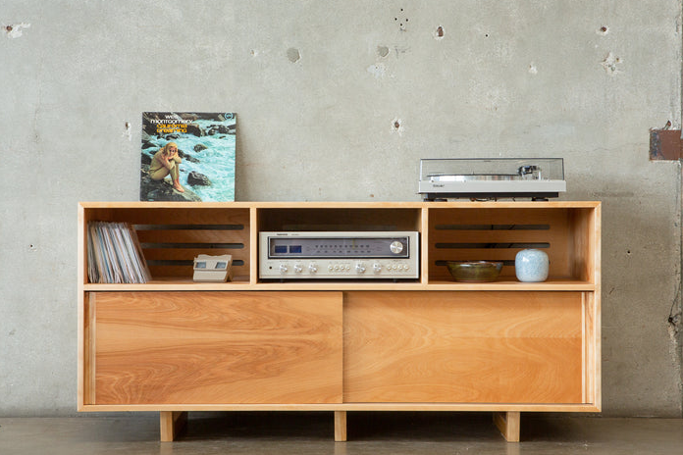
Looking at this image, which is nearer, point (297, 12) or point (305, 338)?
point (305, 338)

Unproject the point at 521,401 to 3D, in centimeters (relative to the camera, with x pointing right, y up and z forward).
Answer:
(65, -63, 223)

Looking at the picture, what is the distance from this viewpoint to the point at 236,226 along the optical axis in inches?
104

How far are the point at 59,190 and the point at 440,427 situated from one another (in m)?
1.88

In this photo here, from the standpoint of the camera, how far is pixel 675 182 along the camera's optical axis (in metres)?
2.67

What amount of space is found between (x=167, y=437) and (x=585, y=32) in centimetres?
236

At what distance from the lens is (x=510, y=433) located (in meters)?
2.29

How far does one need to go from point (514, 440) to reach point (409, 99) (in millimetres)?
1431

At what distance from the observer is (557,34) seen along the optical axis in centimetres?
267

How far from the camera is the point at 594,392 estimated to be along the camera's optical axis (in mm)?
2199

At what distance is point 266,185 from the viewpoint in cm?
268

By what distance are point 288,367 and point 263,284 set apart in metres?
0.31

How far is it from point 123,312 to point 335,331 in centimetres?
76

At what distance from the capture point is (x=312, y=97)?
2.67 m

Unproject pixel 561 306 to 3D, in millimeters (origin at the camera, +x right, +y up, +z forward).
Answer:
(793, -285, 2240)

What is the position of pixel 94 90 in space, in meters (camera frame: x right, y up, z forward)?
(-1.05, 0.58, 2.67)

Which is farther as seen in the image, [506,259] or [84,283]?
[506,259]

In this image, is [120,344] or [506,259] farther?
[506,259]

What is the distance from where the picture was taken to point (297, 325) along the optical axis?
87.7 inches

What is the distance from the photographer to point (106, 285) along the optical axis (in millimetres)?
2209

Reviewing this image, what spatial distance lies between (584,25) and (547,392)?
1.54m
